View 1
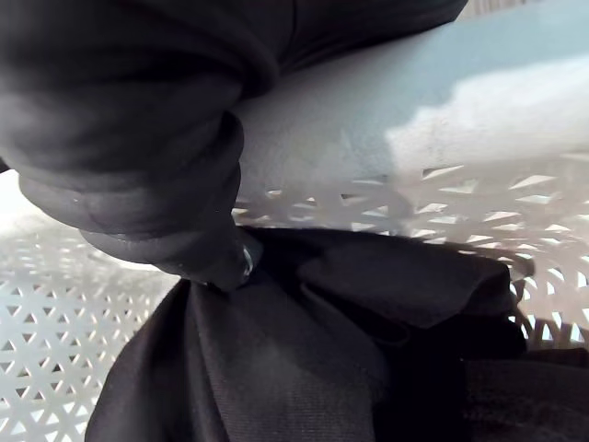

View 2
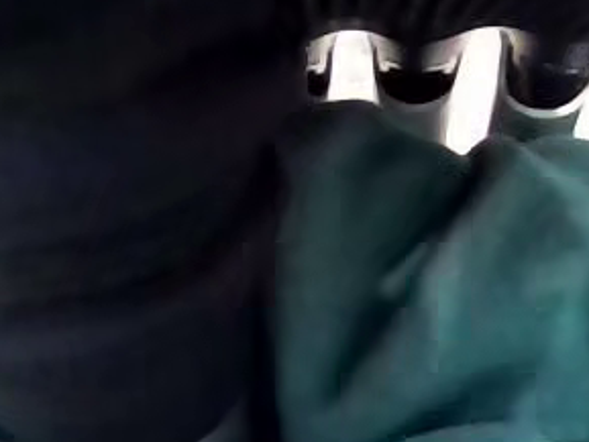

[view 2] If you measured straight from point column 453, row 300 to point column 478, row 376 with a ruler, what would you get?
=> 0.01 meters
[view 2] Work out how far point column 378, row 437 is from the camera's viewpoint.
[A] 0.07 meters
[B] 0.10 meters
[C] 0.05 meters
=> [A] 0.07 meters
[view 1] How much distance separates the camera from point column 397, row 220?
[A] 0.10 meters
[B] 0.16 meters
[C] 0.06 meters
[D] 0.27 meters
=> [A] 0.10 meters
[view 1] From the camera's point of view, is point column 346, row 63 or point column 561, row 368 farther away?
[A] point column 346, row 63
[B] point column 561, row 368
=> [B] point column 561, row 368
